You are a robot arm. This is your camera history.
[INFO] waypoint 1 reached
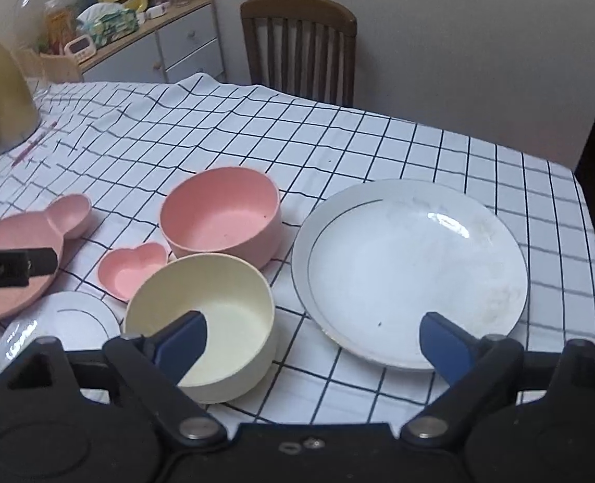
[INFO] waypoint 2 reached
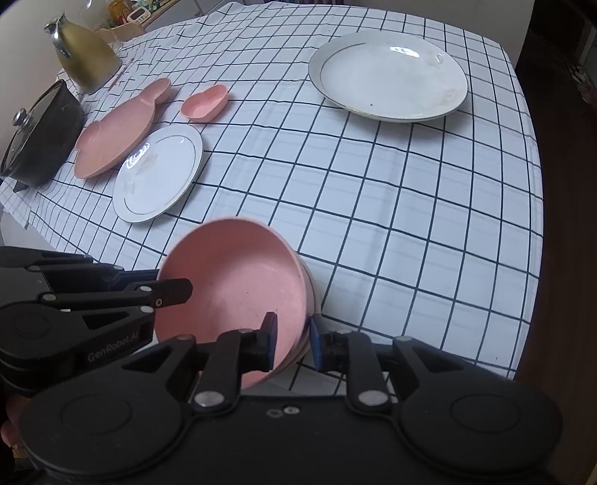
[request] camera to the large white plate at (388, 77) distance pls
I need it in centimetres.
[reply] Maybe 30.6 centimetres.
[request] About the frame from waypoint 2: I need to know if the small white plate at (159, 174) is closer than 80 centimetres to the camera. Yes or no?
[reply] yes
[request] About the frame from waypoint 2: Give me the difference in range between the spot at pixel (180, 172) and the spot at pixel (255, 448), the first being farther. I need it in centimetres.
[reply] Something like 28.2 centimetres.
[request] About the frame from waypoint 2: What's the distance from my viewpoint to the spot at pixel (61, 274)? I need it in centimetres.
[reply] It's about 12.1 centimetres away.
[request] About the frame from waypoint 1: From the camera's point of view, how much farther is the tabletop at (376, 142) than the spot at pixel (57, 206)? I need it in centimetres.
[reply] I'd say 7.8 centimetres.
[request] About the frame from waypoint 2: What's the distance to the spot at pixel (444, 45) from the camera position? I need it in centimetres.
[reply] Close to 31.2 centimetres.
